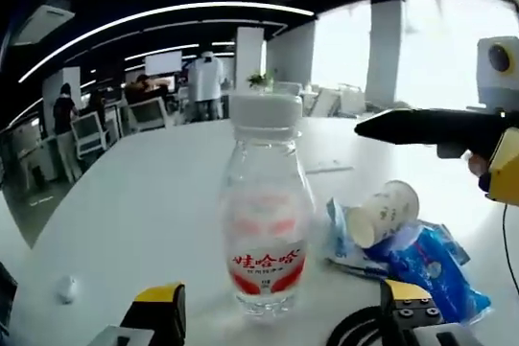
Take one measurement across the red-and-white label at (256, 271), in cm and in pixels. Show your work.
Real size ≈ 4.4 cm
Opposite edges: (231, 276), (303, 264)
Size in the image = √((303 - 231)² + (276 - 264)²) = 73 px
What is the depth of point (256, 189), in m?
0.091
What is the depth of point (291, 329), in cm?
15.8
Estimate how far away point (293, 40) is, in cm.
412.6
